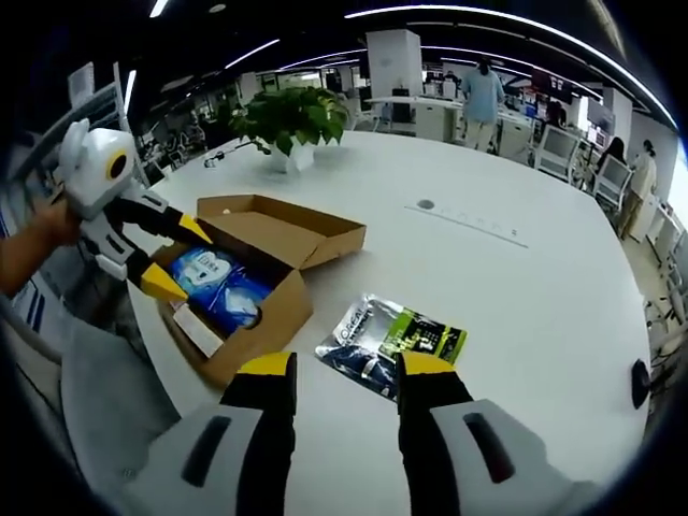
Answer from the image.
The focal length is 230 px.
Distance of the surface at 478,125 from the lens? Answer in centimetres. Just the number. 194
Distance of the surface at 237,282 from the lens? Answer in centimetres. Just the number. 30
Distance of the surface at 393,75 from the lens? Answer in centimetres. Just the number. 393
Distance of the surface at 270,189 from the lens? Answer in centimetres. Just the number. 63
Distance of the surface at 348,353 from the lens? Answer in centimetres. Just the number. 26
Distance of the surface at 282,160 from the lens? Answer in centimetres. Just the number. 68
Could you estimate how far the surface at 418,83 is from the camera? Answer in centimetres. Just the number. 399
